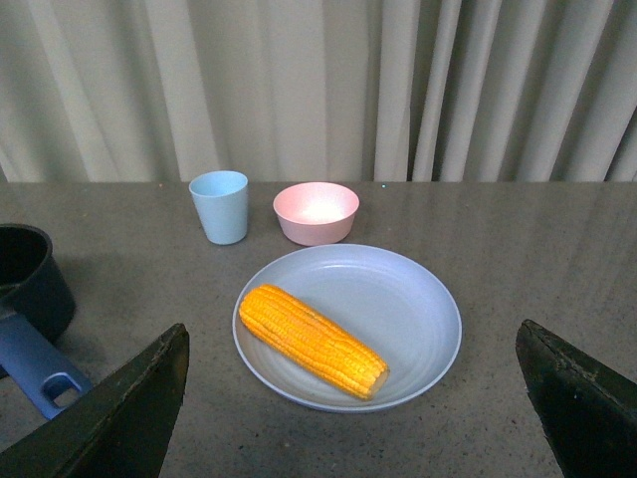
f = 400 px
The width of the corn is 4.9 centimeters.
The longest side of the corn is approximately 15.5 centimeters.
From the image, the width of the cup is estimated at 6.8 centimeters.
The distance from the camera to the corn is 35.4 centimeters.
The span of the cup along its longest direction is 10.3 centimeters.
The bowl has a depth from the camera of 61.3 centimeters.
